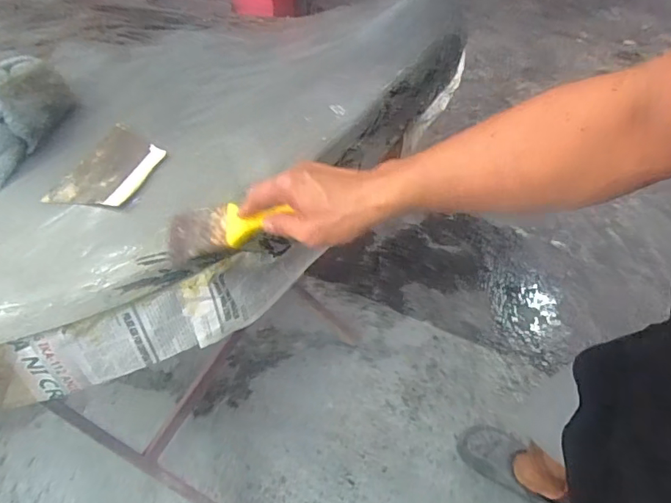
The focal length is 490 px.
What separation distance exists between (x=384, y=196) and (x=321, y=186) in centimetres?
5.9

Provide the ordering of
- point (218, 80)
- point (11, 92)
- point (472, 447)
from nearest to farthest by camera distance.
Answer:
point (11, 92)
point (218, 80)
point (472, 447)

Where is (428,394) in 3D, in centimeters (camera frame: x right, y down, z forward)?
(25.7, 39.2, 134.2)

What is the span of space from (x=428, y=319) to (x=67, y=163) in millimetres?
1139

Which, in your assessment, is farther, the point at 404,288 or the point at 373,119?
the point at 404,288

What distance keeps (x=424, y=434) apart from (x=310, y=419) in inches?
12.03

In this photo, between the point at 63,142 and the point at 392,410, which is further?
the point at 392,410

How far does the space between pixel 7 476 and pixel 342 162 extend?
1318mm

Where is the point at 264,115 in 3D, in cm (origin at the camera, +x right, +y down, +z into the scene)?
(-9.4, -18.1, 64.7)

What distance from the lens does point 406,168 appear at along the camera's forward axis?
411 millimetres

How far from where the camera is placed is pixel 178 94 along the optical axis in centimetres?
68.1

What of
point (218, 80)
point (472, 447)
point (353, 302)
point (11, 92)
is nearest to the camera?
point (11, 92)

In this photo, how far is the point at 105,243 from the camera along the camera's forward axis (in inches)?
21.19

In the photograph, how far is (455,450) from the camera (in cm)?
123.0

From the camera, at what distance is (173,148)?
0.60 meters

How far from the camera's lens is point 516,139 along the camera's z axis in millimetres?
367

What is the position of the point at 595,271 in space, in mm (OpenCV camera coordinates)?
(840, 66, 1575)

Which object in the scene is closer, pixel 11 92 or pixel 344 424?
pixel 11 92

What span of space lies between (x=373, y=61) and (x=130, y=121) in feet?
1.22

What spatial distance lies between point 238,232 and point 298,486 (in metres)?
0.94

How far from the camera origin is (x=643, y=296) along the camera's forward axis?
1530 mm

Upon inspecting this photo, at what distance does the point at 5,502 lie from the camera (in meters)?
1.26

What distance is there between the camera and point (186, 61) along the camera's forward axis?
75.0 cm
